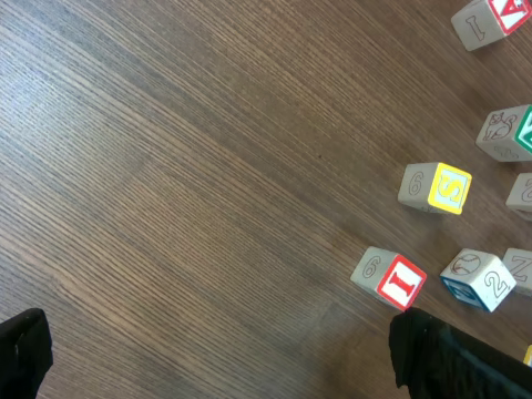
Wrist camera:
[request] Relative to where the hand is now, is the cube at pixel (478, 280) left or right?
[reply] right
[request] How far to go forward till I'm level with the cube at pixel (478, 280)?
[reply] roughly 13.1 cm
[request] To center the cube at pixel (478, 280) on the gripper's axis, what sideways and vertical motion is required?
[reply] right: 17.8 cm; down: 9.0 cm
